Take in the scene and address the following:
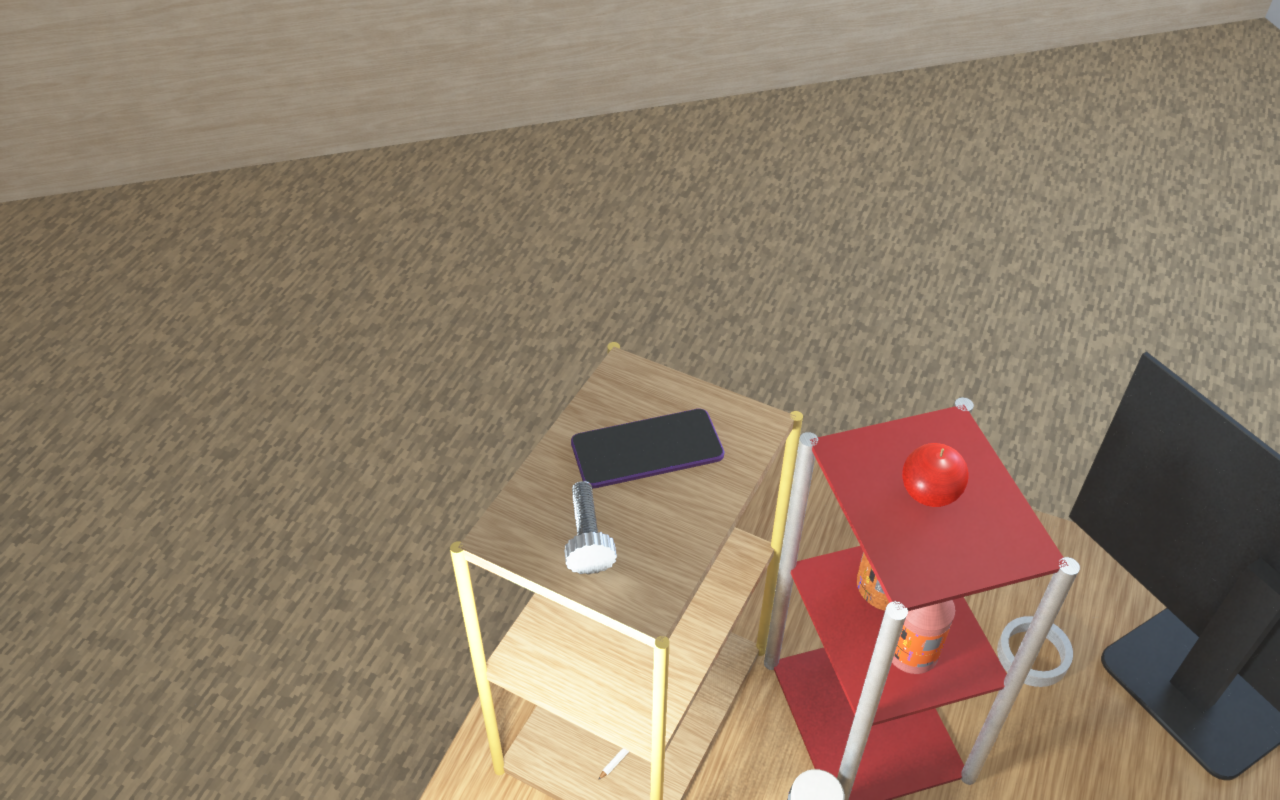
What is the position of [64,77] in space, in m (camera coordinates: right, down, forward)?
(-1.660, -0.930, 3.371)

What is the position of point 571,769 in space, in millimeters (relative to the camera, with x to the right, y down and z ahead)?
(-87, 468, 1481)

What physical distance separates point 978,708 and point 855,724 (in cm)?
36.5

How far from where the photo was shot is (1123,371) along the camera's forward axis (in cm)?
312.7

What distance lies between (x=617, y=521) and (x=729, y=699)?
497mm

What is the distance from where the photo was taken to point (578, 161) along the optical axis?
3755 millimetres

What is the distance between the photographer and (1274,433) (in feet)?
9.78

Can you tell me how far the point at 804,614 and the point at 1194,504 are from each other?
0.53m

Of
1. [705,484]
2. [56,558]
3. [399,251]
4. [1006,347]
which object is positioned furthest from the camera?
[399,251]

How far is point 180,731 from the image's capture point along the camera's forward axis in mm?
2415

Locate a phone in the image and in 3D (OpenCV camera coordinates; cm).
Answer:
(646, 448), at (0.7, 5.0, 121.3)

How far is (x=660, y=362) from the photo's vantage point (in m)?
3.14

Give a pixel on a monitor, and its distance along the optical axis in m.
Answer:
(1199, 560), 1.475 m

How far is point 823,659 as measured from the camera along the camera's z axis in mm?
1598

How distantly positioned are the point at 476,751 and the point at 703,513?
55.9 cm

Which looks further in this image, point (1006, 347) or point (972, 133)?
point (972, 133)

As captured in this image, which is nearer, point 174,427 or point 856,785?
point 856,785

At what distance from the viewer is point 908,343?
3.20 metres

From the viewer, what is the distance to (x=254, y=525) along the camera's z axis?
2772mm
